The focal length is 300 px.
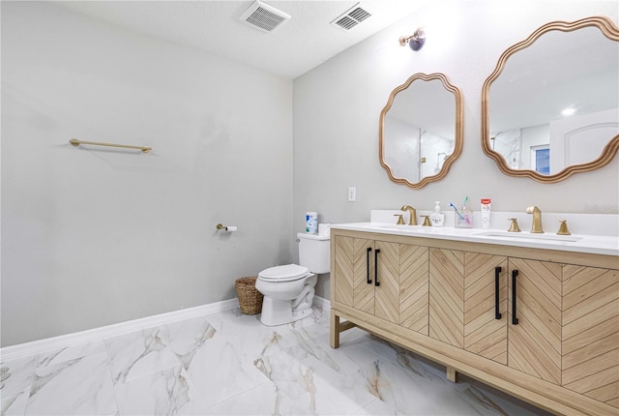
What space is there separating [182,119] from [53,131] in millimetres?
863

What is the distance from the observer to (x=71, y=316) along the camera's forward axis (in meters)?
2.08

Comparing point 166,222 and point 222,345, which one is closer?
point 222,345

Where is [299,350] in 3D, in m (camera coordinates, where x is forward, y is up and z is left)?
(1.97, -0.95, 0.07)

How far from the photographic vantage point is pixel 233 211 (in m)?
2.82

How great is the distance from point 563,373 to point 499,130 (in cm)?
119

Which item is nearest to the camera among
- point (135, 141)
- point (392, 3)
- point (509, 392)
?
point (509, 392)

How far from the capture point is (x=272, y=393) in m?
1.53

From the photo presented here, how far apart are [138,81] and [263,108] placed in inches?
43.6

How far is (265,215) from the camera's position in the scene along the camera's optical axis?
304 cm

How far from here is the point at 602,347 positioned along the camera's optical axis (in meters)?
0.99

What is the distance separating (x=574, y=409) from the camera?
41.2 inches

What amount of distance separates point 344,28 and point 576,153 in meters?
1.71

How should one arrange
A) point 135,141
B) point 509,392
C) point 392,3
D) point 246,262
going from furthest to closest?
point 246,262 → point 135,141 → point 392,3 → point 509,392

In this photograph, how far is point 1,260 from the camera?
1863 mm

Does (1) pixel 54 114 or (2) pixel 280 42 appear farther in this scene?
(2) pixel 280 42

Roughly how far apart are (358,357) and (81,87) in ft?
8.69

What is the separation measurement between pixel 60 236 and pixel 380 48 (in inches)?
106

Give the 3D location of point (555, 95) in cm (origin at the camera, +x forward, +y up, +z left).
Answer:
(148, 56, -122)

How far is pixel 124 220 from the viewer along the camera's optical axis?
7.48ft

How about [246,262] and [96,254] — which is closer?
[96,254]

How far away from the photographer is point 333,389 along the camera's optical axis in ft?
5.13

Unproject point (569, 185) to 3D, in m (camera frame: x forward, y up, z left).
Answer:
(1.43, 0.11, -1.25)
